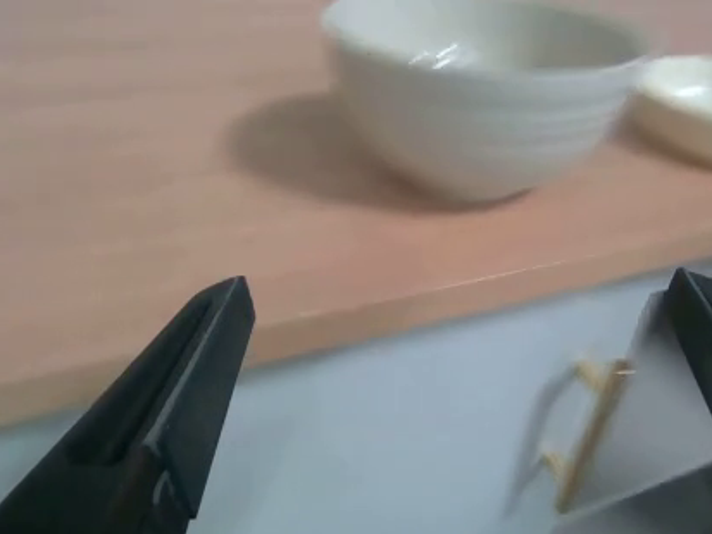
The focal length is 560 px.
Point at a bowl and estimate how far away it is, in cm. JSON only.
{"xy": [483, 86], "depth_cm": 18.2}
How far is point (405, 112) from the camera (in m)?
0.205
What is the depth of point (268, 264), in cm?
19.7
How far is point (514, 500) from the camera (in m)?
0.404
